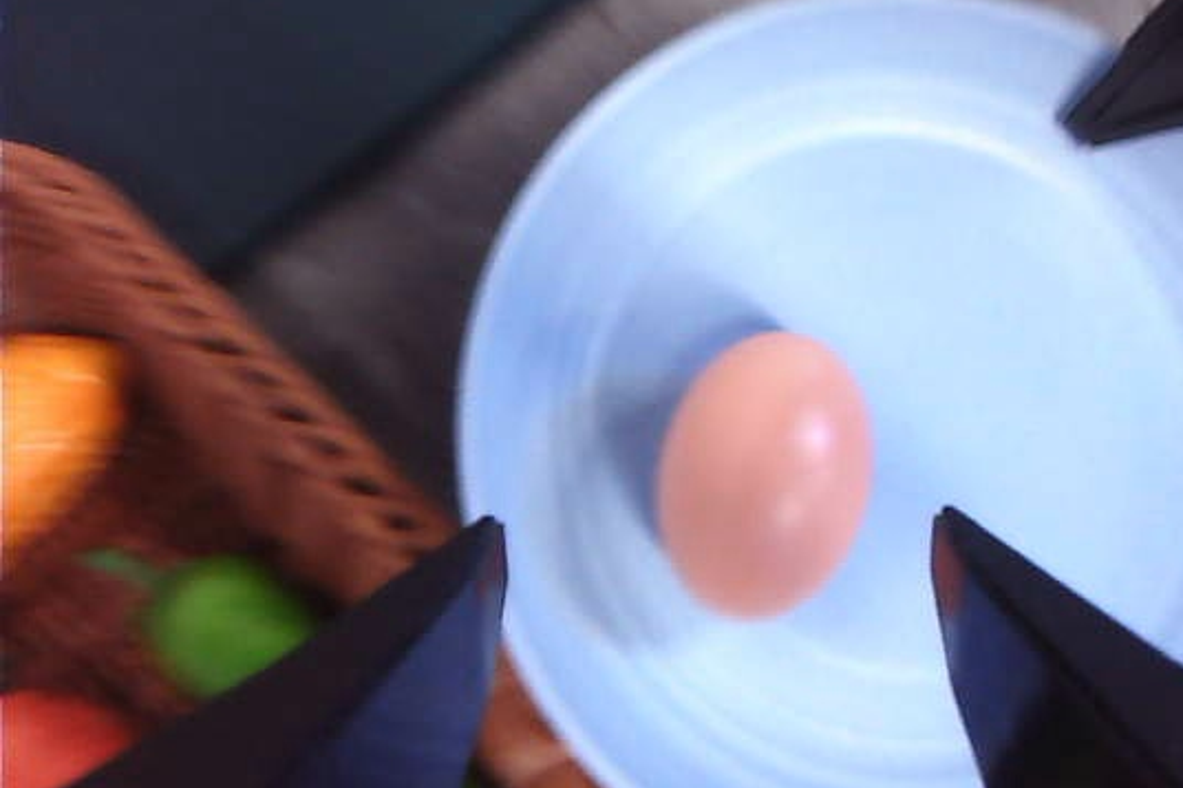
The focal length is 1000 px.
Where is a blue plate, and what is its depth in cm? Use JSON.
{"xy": [1100, 343], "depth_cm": 27.0}
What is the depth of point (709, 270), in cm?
27.9
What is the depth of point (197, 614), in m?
0.23
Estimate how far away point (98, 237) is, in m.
0.23
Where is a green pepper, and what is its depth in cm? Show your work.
Location: (217, 616)
Edges: (144, 634), (249, 561)
Size in pixels = √((249 - 144)² + (634 - 561)²) = 128 px
Physical size ≈ 2.8 cm
Distance = focal length × physical size / size in pixels = 1000 × 2.8 / 128 = 21.9 cm
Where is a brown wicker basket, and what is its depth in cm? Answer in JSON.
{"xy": [243, 458], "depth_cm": 24.6}
